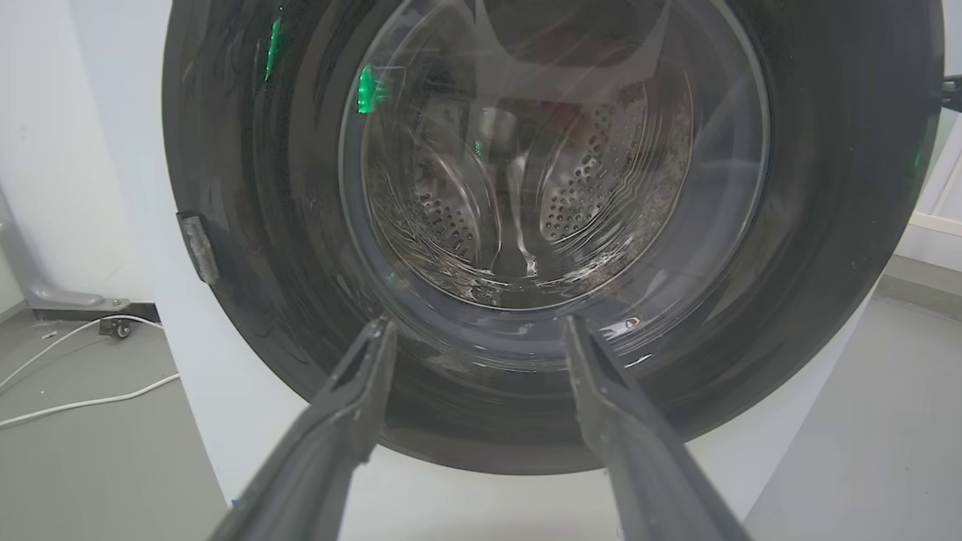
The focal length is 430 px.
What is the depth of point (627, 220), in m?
0.38
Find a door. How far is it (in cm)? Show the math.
Position in the image: (237, 220)
Opposite edges: (184, 238), (900, 238)
Size in pixels = 900 − 184 = 716 px
Actual size ≈ 49.1 cm
Depth = focal length × actual size / size in pixels = 430 × 49.1 / 716 = 29.5 cm
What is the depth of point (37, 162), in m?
0.82
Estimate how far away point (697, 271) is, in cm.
36.7
